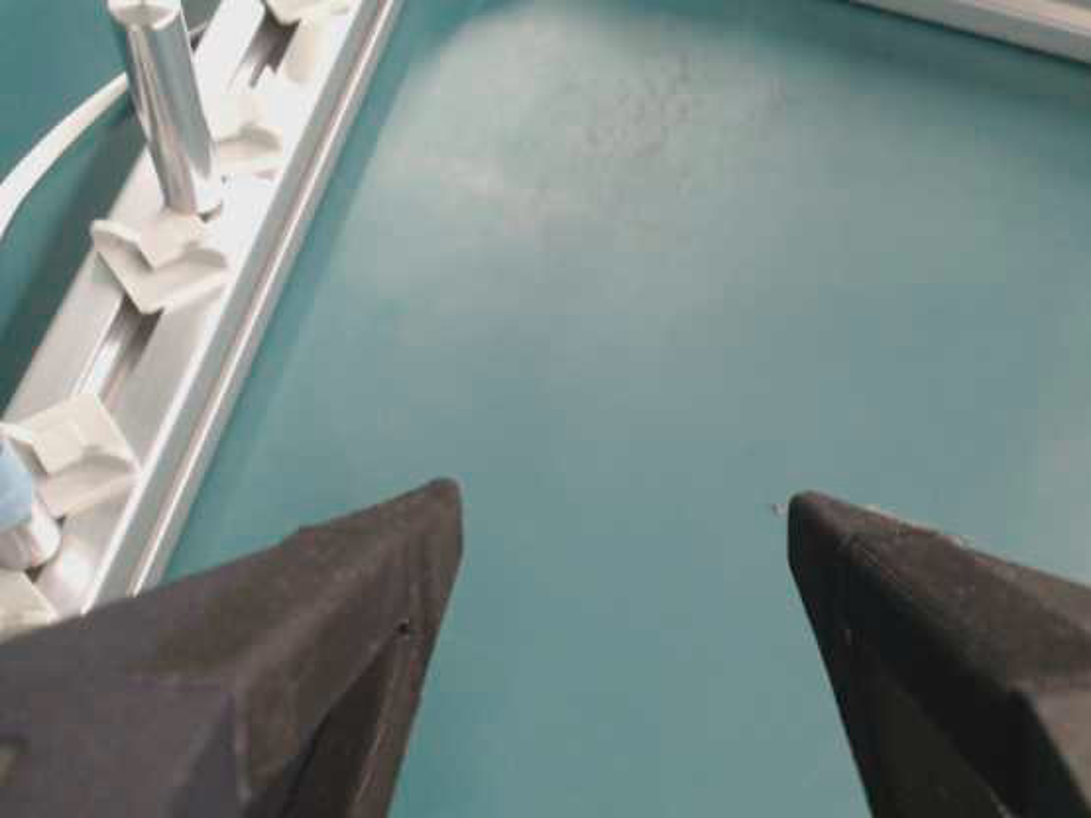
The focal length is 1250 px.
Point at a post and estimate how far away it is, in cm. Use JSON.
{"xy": [168, 103], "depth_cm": 22.3}
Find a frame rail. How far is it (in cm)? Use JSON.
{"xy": [223, 335], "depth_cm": 24.8}
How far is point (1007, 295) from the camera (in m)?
0.309
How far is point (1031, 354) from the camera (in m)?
0.303
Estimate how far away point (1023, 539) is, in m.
0.280
